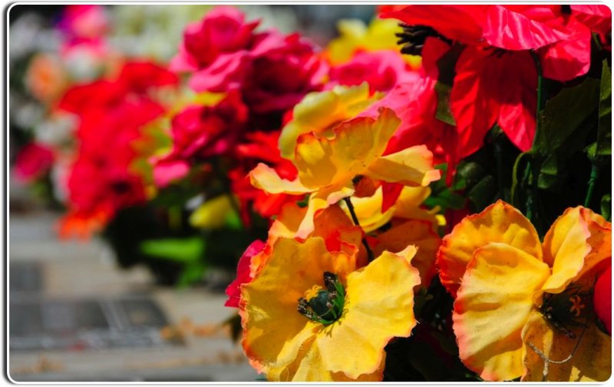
**Question:** At what distance from the camera does the yellow flower at (348,164) appear? Report lengths in cm. Roughly is fine.
**Answer:** It's 69 cm away.

**Question:** If you measured the yellow flower at (348,164) with a tape, what would you get along its longest side? Report lengths in cm. Roughly is fine.
**Answer:** 9 cm, roughly.

